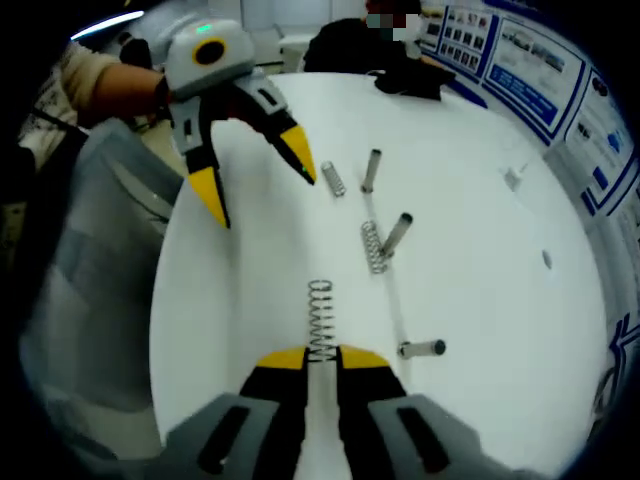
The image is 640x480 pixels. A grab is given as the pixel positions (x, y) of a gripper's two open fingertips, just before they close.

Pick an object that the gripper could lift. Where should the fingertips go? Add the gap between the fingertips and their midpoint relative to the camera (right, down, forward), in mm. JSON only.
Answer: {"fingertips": [[419, 328], [420, 370]], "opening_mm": 34, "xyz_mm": [73, 78, 135]}

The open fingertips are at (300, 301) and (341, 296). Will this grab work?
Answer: Yes

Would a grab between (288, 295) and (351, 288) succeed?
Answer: Yes

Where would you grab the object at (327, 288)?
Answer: [[295, 303], [344, 300]]

